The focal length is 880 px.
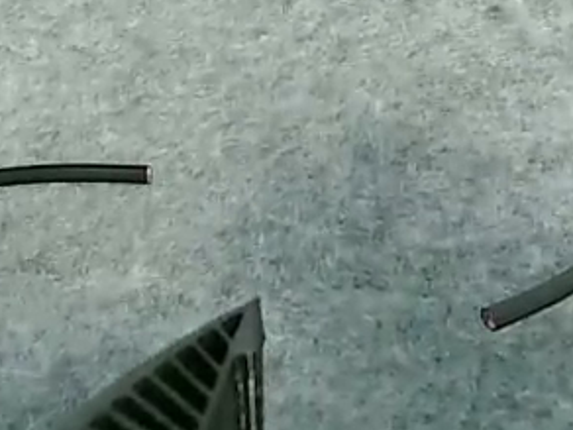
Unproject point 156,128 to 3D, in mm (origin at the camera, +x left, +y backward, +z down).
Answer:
(38, -258, -25)

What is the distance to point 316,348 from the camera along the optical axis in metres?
0.21

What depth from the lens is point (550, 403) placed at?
0.19m

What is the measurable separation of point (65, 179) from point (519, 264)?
127 millimetres

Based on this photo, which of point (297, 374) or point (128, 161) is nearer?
point (297, 374)

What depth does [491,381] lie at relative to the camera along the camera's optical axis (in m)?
0.20

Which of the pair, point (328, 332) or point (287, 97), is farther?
point (287, 97)

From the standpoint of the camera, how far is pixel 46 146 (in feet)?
0.86

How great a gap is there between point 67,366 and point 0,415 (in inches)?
0.73

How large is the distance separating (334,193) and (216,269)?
0.04m

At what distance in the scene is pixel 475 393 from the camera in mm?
195

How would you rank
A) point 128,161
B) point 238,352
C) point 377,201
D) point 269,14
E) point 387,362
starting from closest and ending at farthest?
point 238,352 < point 387,362 < point 377,201 < point 128,161 < point 269,14

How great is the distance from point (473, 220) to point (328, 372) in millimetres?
53

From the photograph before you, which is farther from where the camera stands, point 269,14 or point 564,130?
point 269,14

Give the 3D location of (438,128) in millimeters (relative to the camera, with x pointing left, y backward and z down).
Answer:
(-41, -238, -23)

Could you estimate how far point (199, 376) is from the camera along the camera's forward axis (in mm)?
117

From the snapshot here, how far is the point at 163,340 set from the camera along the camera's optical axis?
0.22 meters

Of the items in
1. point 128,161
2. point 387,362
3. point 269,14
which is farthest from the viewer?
point 269,14

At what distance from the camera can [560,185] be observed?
0.22 m

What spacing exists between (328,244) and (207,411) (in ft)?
0.39

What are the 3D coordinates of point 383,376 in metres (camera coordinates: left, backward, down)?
(-0.022, -0.202, 0.037)

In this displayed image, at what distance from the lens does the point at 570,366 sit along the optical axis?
194 millimetres

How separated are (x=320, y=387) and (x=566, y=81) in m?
0.11
